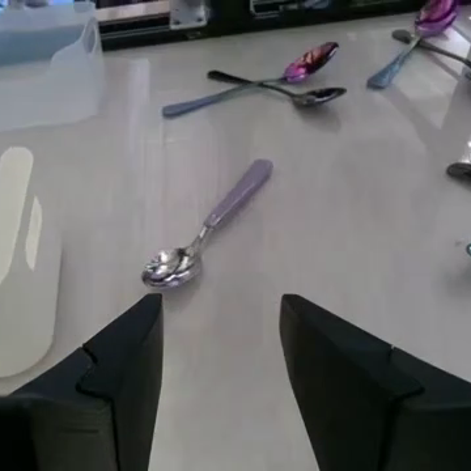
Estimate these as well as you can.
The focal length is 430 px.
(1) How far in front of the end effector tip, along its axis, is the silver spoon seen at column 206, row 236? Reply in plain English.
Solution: The approach-axis offset between the TCP and the silver spoon seen at column 206, row 236 is 8.4 in.
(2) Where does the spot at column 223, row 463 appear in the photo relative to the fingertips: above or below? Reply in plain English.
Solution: In the photo, the spot at column 223, row 463 is below the fingertips.
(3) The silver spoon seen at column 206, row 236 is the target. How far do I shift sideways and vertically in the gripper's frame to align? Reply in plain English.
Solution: The alignment correction needed for the silver spoon seen at column 206, row 236 in the gripper's own frame is 0.3 in right and 2.1 in down.
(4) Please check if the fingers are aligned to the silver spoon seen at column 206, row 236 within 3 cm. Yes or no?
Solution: no
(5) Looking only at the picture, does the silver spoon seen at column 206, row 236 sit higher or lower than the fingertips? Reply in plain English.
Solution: In the picture, the silver spoon seen at column 206, row 236 appears higher than the fingertips.
